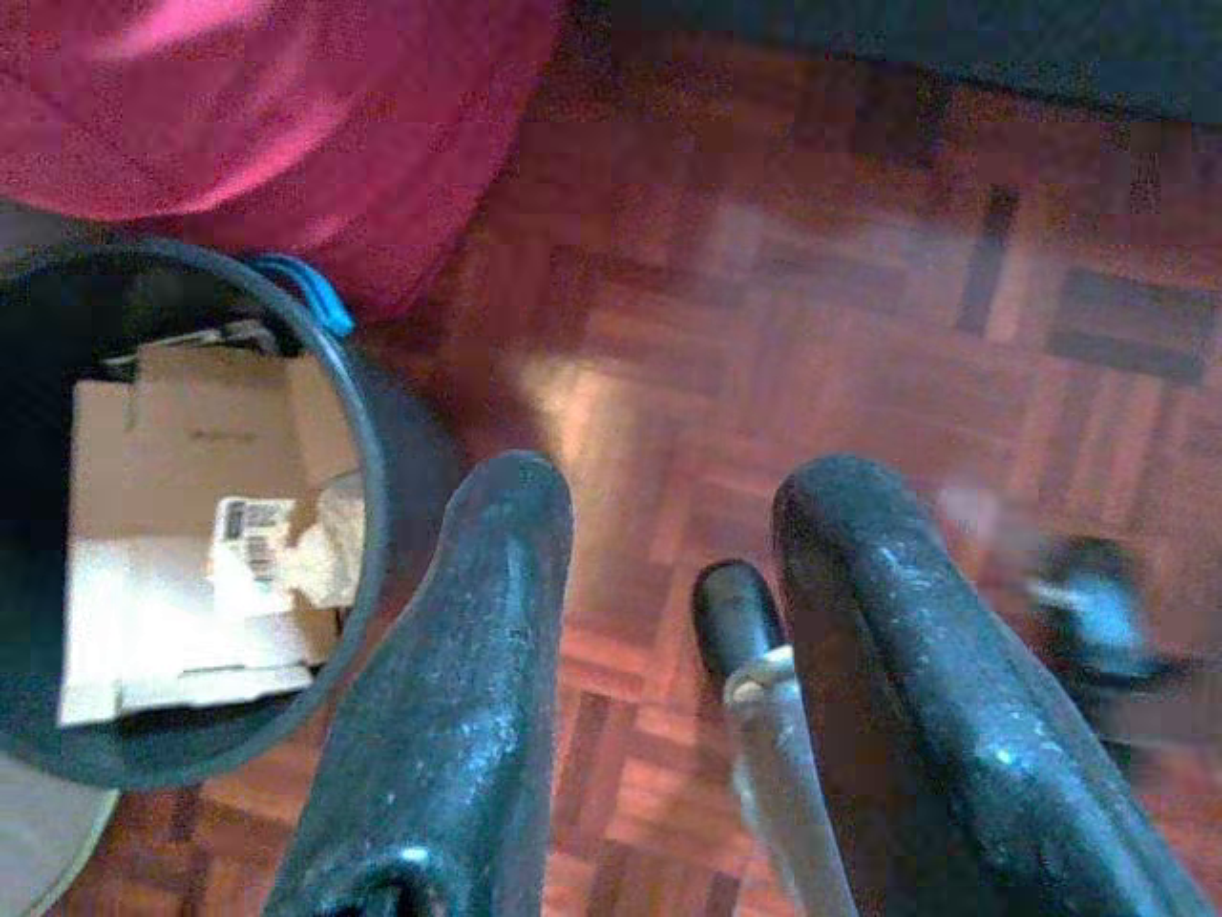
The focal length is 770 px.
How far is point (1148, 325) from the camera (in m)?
0.63
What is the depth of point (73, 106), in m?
0.31
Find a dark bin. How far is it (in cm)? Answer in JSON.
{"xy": [117, 300], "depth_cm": 42.5}
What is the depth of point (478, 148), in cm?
59.3
